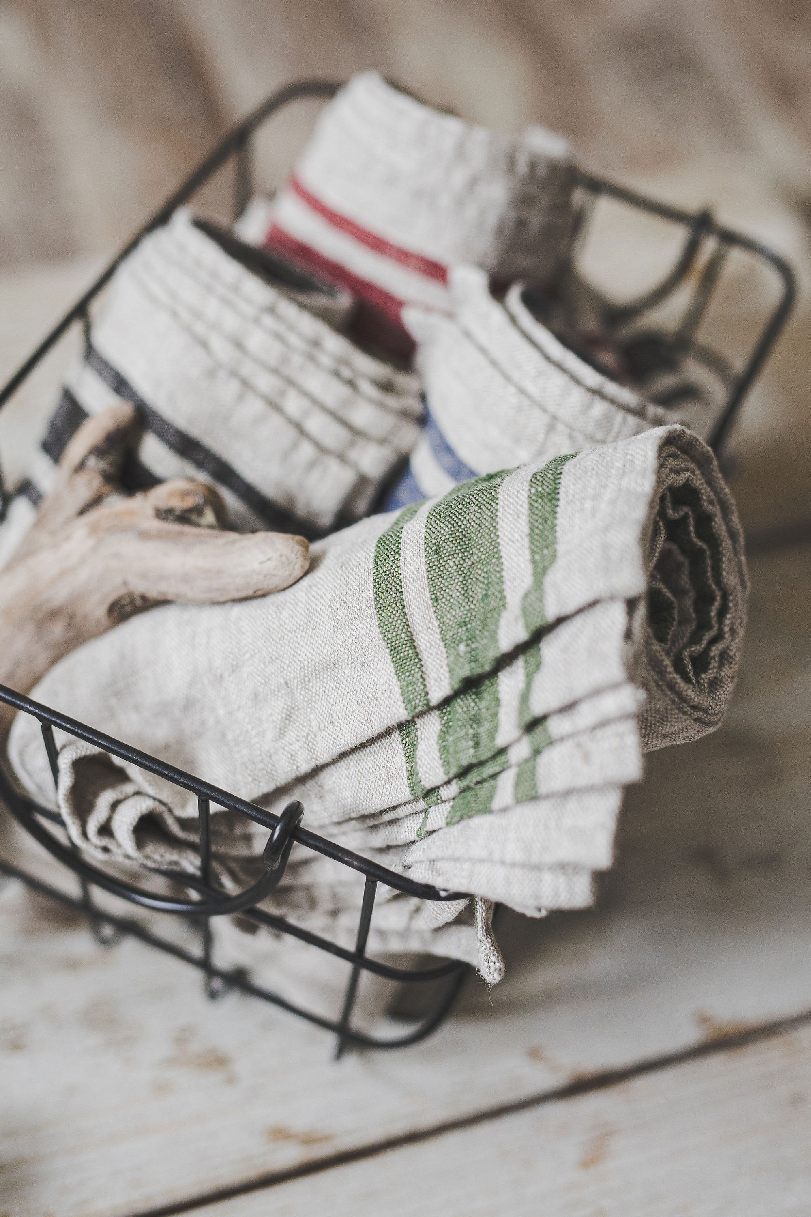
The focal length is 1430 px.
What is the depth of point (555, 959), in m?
0.615
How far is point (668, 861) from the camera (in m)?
0.645
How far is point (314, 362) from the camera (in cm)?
54.5
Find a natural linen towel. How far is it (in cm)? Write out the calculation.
Pixel: (429, 689)
Edges: (40, 798), (745, 579)
Size in pixels = √((745 − 40)² + (798 − 579)²) = 738 px
True size ≈ 24.0 cm
Depth = focal length × true size / size in pixels = 1430 × 24.0 / 738 = 46.5 cm
